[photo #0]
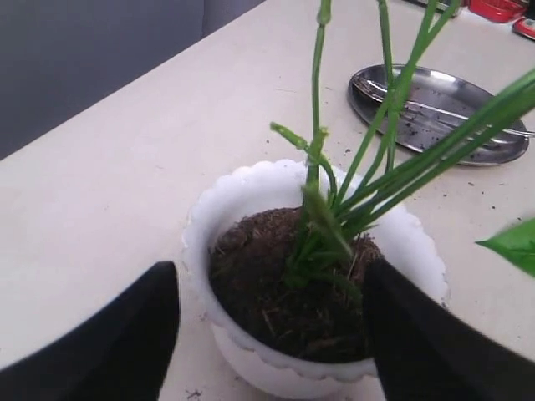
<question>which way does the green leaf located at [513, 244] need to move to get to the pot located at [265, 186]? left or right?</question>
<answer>left</answer>
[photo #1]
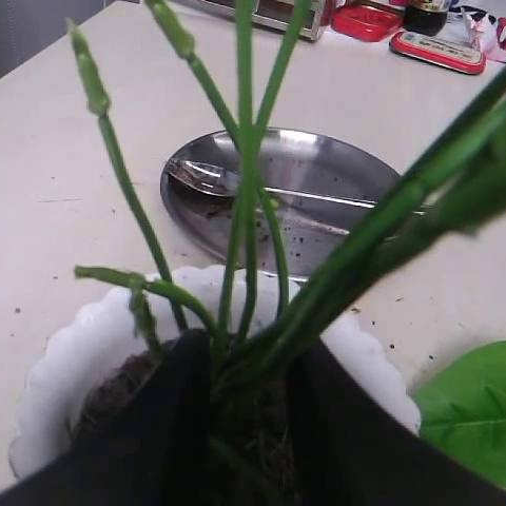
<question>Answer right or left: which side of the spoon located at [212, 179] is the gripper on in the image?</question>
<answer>right</answer>
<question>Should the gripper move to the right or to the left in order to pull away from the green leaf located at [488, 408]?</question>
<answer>left</answer>
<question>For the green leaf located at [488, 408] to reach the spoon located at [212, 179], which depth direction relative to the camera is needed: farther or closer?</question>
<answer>farther</answer>
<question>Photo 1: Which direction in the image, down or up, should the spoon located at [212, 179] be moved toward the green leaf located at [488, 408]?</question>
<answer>down</answer>
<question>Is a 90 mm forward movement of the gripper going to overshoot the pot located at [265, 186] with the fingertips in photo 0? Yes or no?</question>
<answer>no</answer>
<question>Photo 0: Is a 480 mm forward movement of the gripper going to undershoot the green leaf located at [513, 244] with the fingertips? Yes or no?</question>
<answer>no</answer>
